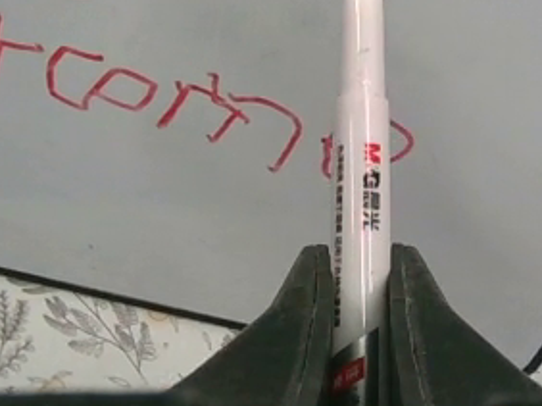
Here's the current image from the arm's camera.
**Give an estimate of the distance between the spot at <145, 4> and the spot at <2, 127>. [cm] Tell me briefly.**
Close to 9.4 centimeters.

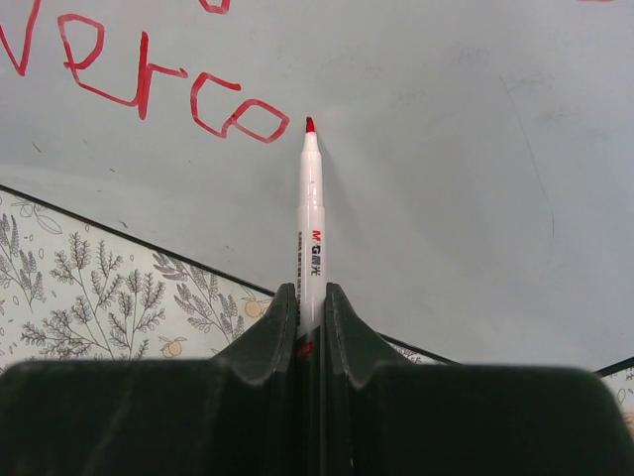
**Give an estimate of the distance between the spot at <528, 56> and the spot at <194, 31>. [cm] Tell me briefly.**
Close to 10.3 centimeters.

